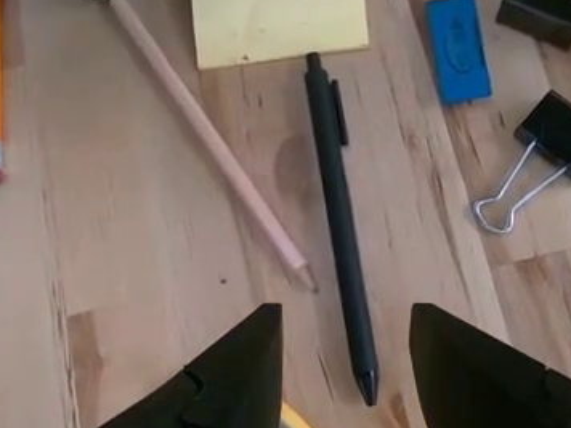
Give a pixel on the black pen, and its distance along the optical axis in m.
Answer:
(340,218), 0.206 m

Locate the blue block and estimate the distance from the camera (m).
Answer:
[459,48], 0.212 m

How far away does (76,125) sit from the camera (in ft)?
0.81

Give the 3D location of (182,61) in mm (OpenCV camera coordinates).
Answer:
(-47, -70, 243)

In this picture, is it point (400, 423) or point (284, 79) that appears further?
point (284, 79)

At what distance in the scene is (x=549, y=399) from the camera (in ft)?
0.20

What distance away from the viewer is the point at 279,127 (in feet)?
0.74

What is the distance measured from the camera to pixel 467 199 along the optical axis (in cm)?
20.4

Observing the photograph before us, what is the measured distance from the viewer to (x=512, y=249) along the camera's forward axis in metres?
0.20

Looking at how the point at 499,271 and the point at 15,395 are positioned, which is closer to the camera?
the point at 499,271

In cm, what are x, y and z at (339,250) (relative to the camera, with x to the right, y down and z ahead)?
(2.1, 1.5, 20.4)

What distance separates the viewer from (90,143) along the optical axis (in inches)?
9.53

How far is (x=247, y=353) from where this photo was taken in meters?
0.08

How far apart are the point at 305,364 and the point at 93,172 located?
0.418ft

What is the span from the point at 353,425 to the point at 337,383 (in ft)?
0.05

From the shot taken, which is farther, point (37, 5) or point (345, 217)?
point (37, 5)

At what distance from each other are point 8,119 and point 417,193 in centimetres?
19.4

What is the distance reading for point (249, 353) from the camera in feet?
0.26

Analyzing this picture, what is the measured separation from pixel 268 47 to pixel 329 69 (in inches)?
1.16
